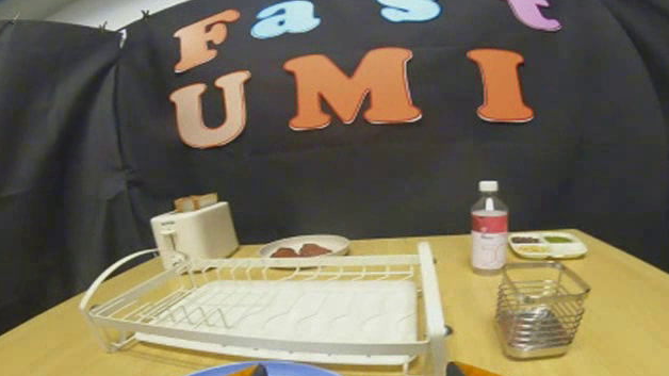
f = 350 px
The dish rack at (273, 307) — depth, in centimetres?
approx. 47.0cm
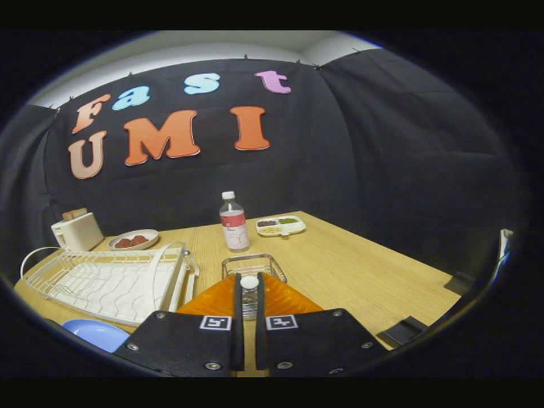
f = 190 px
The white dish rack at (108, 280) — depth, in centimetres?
approx. 25.9cm
